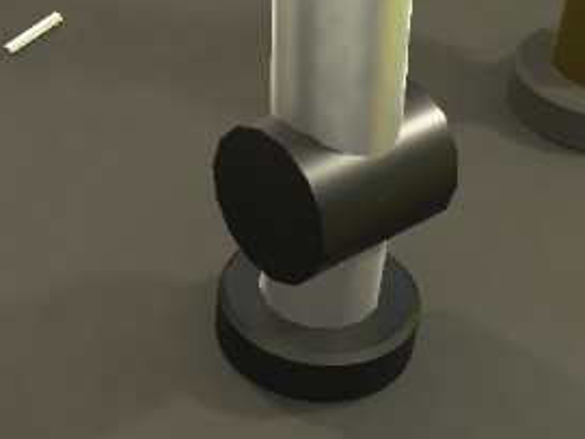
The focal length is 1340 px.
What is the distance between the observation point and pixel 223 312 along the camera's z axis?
27.63 inches

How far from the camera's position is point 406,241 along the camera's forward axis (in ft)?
2.658

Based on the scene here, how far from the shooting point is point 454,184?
67.0cm

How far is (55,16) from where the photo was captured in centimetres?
96.6

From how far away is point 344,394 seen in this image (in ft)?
2.276

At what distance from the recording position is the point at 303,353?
0.678 meters

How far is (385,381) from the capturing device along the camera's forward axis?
704mm

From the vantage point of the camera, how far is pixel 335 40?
23.39 inches

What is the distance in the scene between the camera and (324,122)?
618 millimetres

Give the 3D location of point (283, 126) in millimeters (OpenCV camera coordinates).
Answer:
(-4, -44, 629)
